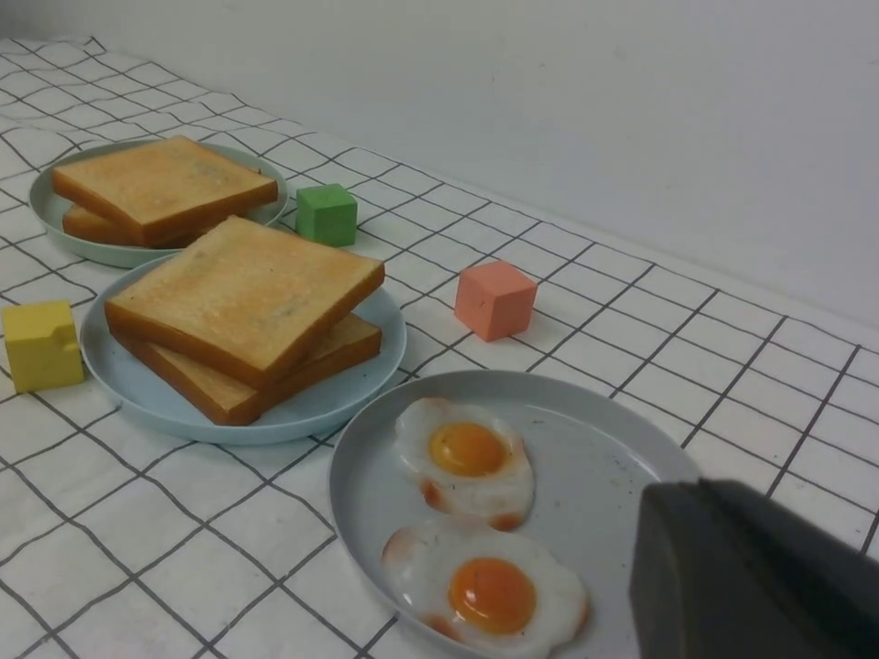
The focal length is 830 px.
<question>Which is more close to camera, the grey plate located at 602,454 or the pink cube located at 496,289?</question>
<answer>The grey plate.</answer>
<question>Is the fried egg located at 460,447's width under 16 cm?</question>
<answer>Yep.</answer>
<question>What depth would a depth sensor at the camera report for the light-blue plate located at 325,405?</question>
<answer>About 46.0 cm.</answer>
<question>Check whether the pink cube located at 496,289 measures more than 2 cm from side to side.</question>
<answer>Yep.</answer>
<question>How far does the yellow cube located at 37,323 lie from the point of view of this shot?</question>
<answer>About 44.8 cm.</answer>
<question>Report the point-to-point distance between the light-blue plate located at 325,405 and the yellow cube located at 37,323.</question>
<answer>About 16.1 cm.</answer>
